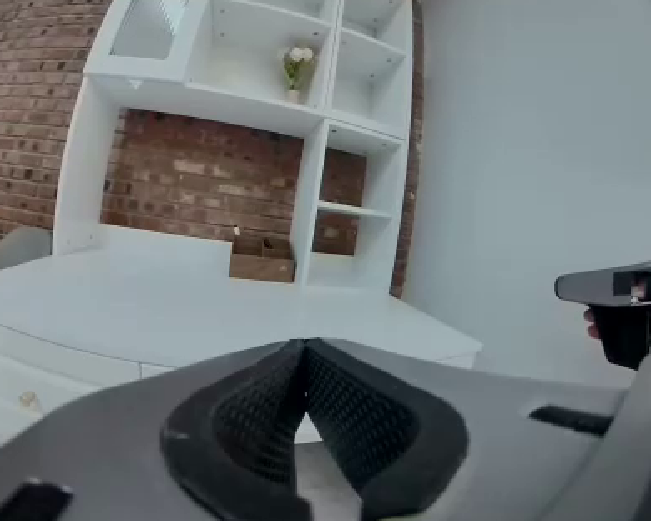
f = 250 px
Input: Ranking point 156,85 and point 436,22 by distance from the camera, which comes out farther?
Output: point 436,22
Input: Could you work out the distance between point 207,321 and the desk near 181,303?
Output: 3.7 inches
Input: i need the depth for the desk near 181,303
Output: 18.0 inches
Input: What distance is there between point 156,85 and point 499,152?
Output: 43.9 inches
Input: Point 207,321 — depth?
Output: 16.3 inches
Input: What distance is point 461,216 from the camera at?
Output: 36.4 inches
